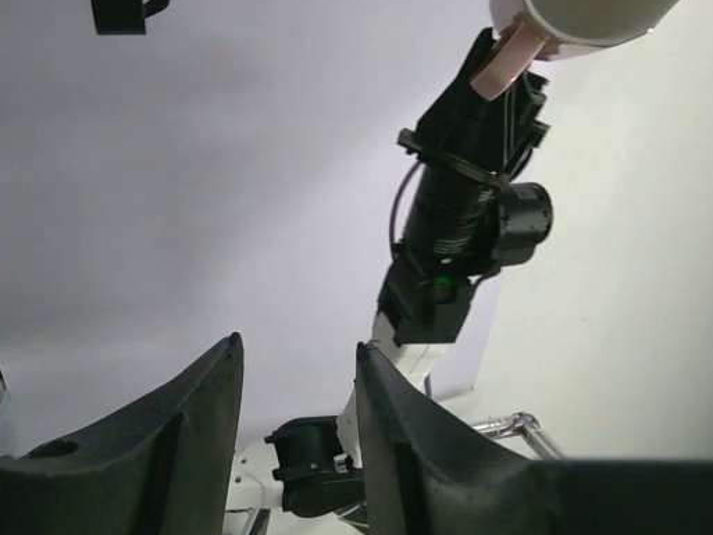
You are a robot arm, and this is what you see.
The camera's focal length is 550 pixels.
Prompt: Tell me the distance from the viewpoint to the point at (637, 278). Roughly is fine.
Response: Roughly 49 in.

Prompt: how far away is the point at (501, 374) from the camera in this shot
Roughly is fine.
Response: Roughly 49 in.

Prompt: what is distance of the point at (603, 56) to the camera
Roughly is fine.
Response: Roughly 38 in.

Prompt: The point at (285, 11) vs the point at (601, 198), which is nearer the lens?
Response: The point at (285, 11).

